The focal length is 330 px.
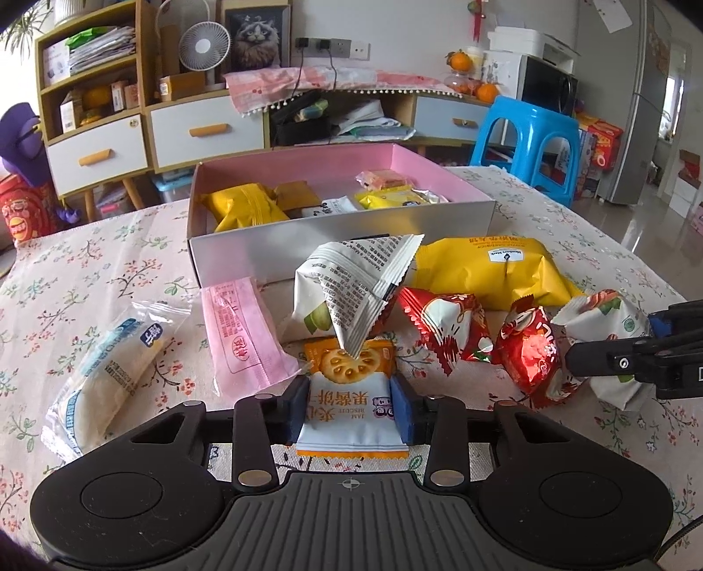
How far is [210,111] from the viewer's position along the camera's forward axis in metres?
0.814

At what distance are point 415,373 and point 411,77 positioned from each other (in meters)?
1.241

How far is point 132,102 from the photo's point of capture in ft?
2.516

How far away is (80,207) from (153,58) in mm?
583

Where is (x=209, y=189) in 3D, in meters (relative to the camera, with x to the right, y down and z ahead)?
(-0.162, -0.129, 0.332)

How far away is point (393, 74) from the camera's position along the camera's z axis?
99.2 cm

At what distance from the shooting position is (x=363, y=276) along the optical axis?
0.169 metres

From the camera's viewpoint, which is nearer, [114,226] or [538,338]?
[538,338]

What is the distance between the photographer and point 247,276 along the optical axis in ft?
0.710

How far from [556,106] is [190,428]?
5.918 feet

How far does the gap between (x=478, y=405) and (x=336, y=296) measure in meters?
0.093

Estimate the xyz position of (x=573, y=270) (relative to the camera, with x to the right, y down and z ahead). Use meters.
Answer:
(0.219, -0.032, 0.271)

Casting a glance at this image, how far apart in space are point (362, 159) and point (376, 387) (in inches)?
13.01

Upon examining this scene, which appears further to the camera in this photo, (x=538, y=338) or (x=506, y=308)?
(x=506, y=308)

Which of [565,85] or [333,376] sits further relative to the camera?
[565,85]

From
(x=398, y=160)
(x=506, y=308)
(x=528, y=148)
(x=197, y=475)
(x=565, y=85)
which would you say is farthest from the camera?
(x=565, y=85)

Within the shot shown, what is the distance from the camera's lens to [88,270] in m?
0.242

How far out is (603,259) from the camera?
299 millimetres

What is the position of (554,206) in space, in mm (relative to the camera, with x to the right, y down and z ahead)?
(301, -144, 408)

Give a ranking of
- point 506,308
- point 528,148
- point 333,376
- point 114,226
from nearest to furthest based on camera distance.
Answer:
point 333,376
point 506,308
point 114,226
point 528,148

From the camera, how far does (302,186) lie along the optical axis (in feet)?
1.046

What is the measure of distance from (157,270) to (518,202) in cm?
44.2

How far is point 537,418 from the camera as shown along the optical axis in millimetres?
80
